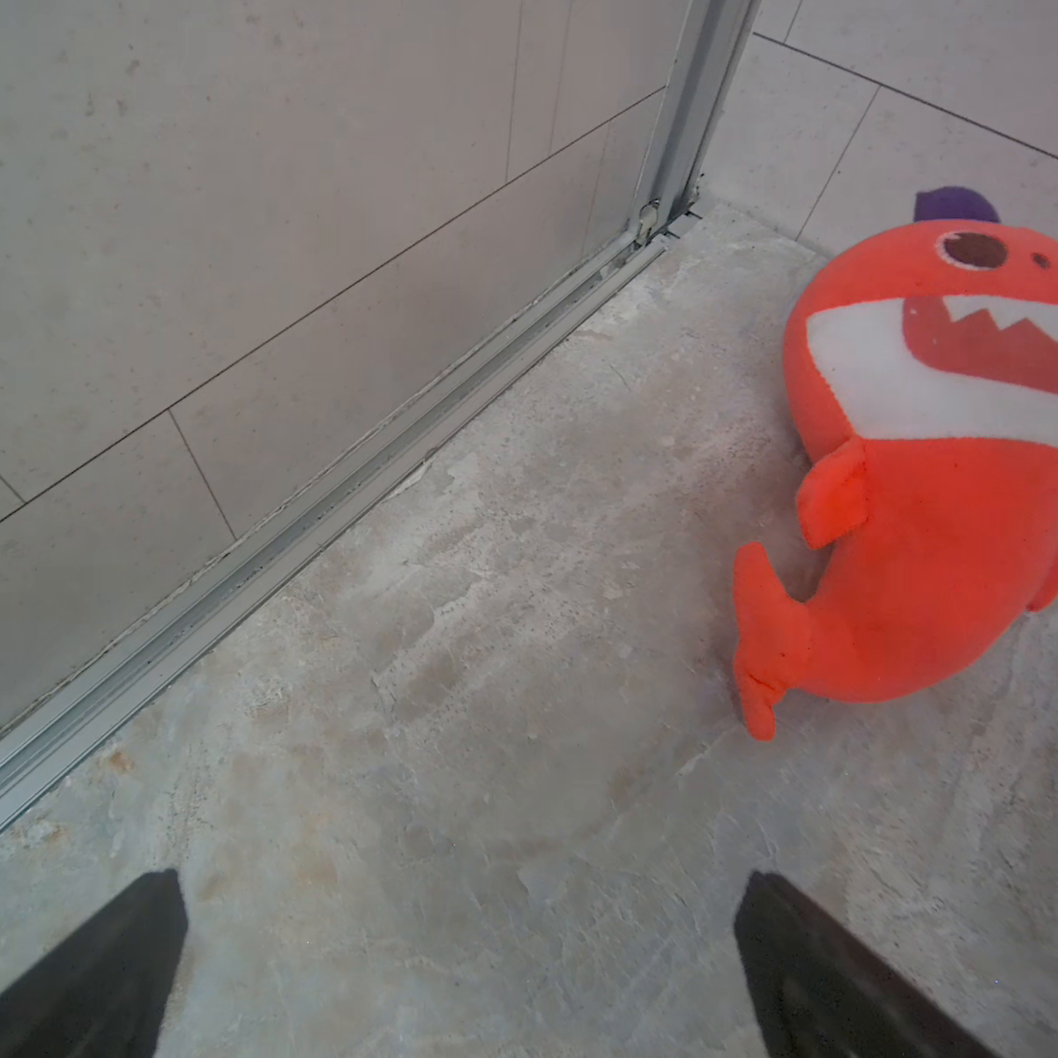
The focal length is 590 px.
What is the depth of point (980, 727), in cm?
23.1
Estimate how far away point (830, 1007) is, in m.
0.071
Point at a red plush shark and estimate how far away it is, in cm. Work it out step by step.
Pixel: (943, 477)
Edge pixels: (846, 701), (1000, 223)
Size in the image = sqrt((1000 - 846)^2 + (701 - 223)^2) = 502 px
Real size: about 18.1 cm
Depth = focal length * real size / size in the image = 590 * 18.1 / 502 = 21.3 cm
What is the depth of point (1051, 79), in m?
0.291
